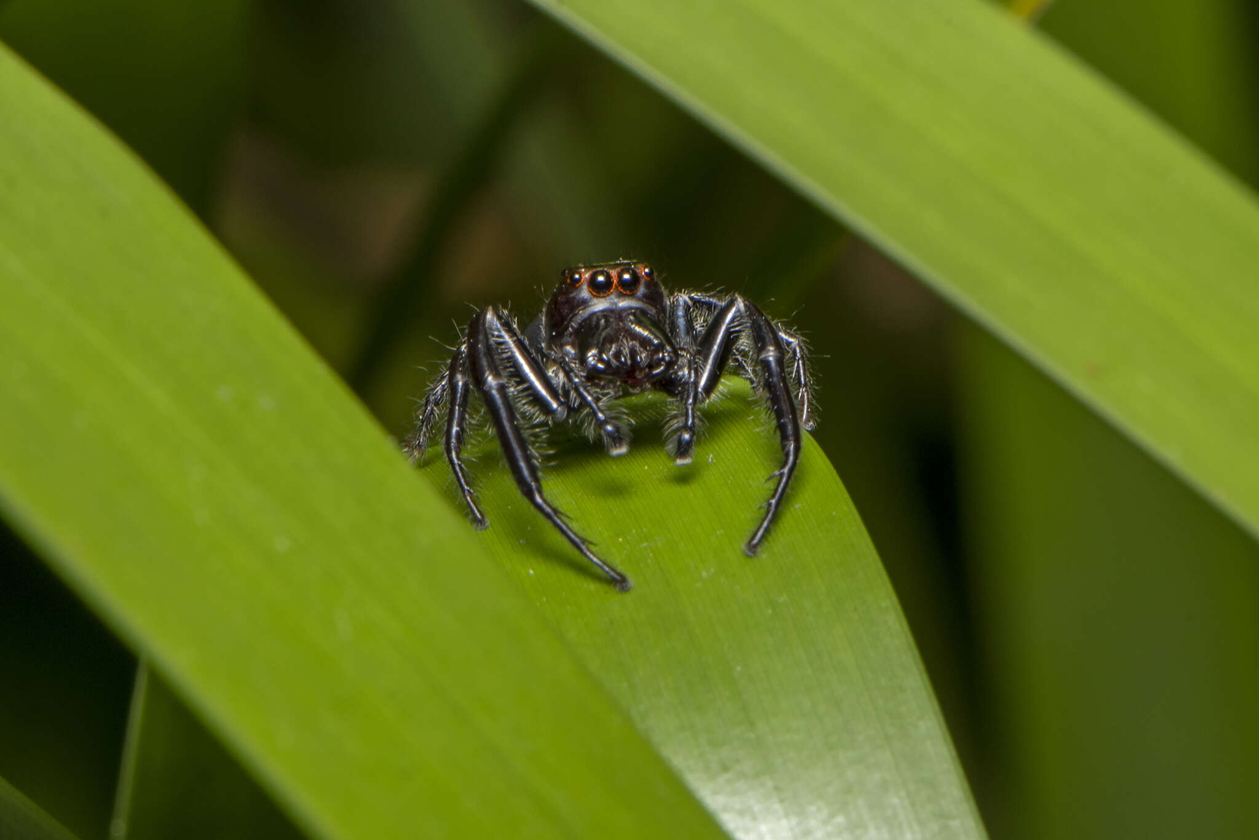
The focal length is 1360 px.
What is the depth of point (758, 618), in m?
0.03
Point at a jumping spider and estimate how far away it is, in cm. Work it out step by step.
Location: (610, 363)
Opposite edges: (425, 401), (806, 359)
Size in pixels = sqrt((806 - 425)^2 + (401 - 359)^2) = 383 px
Physical size ≈ 1.2 cm
Depth = focal length * physical size / size in pixels = 1360 * 1.2 / 383 = 4.3 cm
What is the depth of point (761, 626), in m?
0.03
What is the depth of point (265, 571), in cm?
2.6
